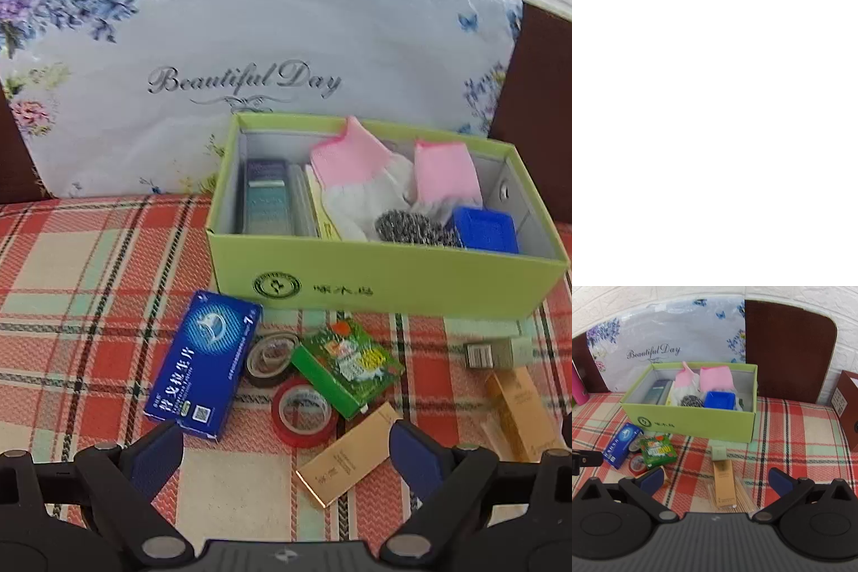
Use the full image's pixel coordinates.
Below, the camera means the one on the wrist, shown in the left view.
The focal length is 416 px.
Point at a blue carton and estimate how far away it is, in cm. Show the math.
Pixel: (205, 364)
Edges: (168, 348), (240, 376)
Size in pixels = sqrt((240 - 168)**2 + (376 - 348)**2) = 77 px
Real size ~ 5.8 cm
Distance from the camera = focal length * real size / size in pixels = 416 * 5.8 / 77 = 31.3 cm
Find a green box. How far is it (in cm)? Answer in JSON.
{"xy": [380, 283], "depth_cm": 30.4}
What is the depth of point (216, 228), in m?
0.282
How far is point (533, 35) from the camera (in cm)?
25.3
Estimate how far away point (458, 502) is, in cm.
7.2
